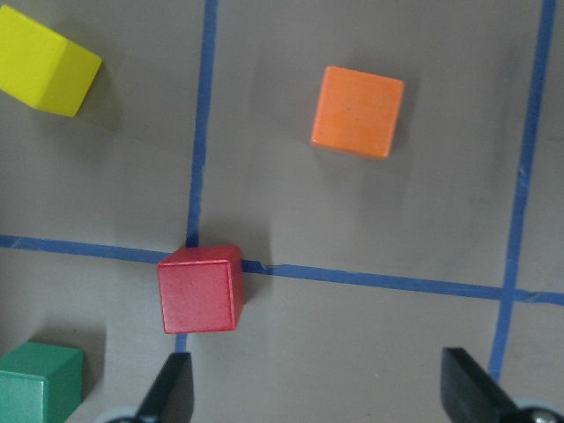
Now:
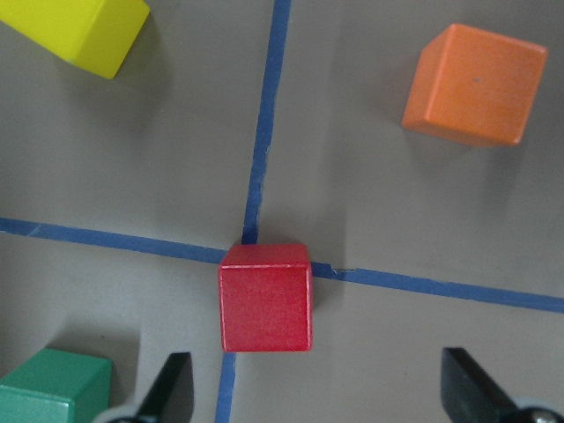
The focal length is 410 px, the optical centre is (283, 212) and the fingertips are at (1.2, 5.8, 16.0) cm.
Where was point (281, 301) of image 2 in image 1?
[210, 290]
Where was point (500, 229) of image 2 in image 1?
[397, 226]
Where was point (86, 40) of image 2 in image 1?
[47, 91]
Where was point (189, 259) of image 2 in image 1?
[144, 262]
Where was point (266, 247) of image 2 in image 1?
[204, 248]
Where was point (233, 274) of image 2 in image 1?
[169, 270]
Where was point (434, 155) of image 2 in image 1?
[339, 167]
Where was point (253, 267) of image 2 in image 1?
[186, 264]
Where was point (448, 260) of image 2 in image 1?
[357, 254]
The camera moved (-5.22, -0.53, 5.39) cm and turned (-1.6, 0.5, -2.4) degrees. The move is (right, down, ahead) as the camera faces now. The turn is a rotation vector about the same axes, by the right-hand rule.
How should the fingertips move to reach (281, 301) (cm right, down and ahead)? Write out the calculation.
In image 1: (210, 290)
Lens distortion: small
Corrected for the turn = (210, 290) rotated by (1.6, -0.5, 2.4) degrees = (204, 275)
Parallax in x = 204 - 281 = -77 px
Pixels from centre = 204 - 283 = -79 px
Depth = (focal length · move right - pixels from centre · move ahead) / parallax = (410 · (-5.22) - (-79) · 5.39) / (-77) = (-2140.2 - (-425.81)) / (-77) = -1714.39 / (-77) = 22.3 cm
Right of the camera = (x - centre x) · depth / focal length = (281 - 283) · 22.3 / 410 = -0.1 cm
Down from the camera = (y - centre y) · depth / focal length = (301 - 212) · 22.3 / 410 = 4.8 cm
Offset = (right, down, depth) - fingertips = (-0.1, 4.8, 22.3) - (1.2, 5.8, 16.0) = (-1.3, -1.0, 6.3) cm
Would the fingertips close on that exact spot? no
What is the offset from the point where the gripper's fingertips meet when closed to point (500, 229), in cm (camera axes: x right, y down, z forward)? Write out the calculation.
In image 1: (397, 226)
Lens distortion: small
Corrected for the turn = (397, 226) rotated by (1.6, -0.5, 2.4) degrees = (393, 219)
Parallax in x = 393 - 500 = -107 px
Pixels from centre = 393 - 283 = 110 px
Depth = (focal length · move right - pixels from centre · move ahead) / parallax = (410 · (-5.22) - 110 · 5.39) / (-107) = (-2140.2 - 592.9) / (-107) = -2733.1 / (-107) = 25.5 cm
Right of the camera = (x - centre x) · depth / focal length = (500 - 283) · 25.5 / 410 = 13.5 cm
Down from the camera = (y - centre y) · depth / focal length = (229 - 212) · 25.5 / 410 = 1.1 cm
Offset = (right, down, depth) - fingertips = (13.5, 1.1, 25.5) - (1.2, 5.8, 16.0) = (12.3, -4.7, 9.5) cm
Would the fingertips close on that exact spot? no
